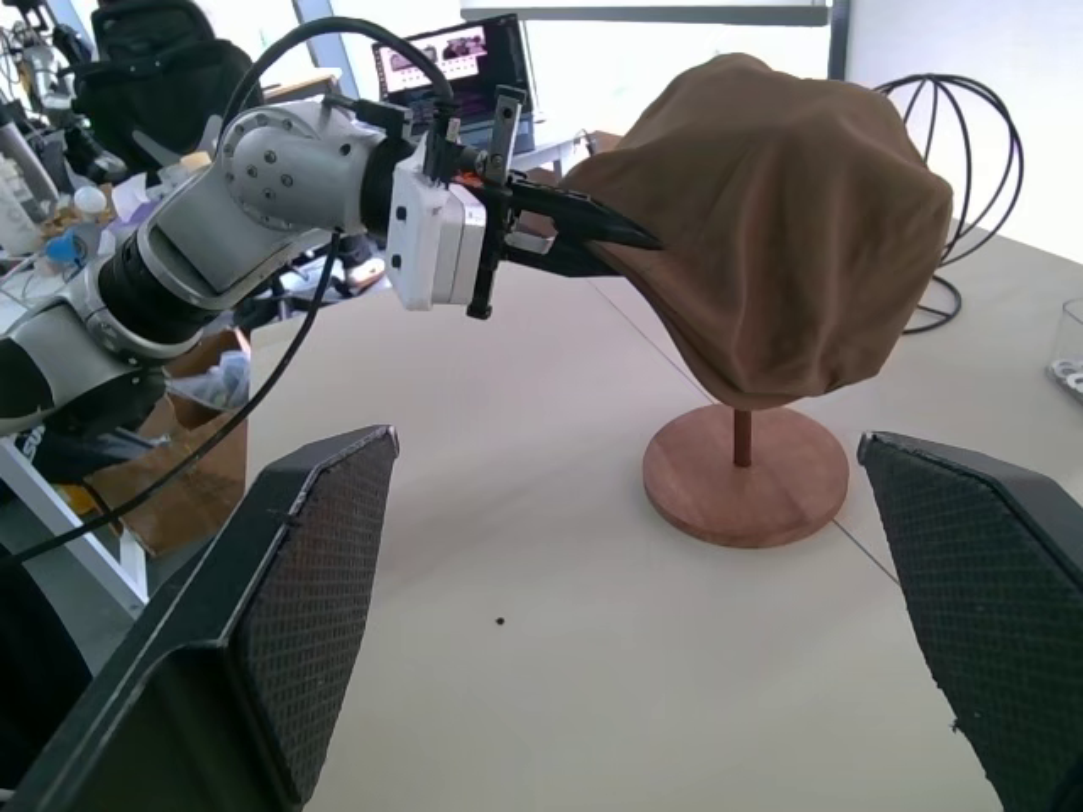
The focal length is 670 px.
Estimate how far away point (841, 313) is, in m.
0.326
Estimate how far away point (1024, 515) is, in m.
0.069
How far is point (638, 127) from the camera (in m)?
0.347
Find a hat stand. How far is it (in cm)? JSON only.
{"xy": [731, 491], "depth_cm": 44.8}
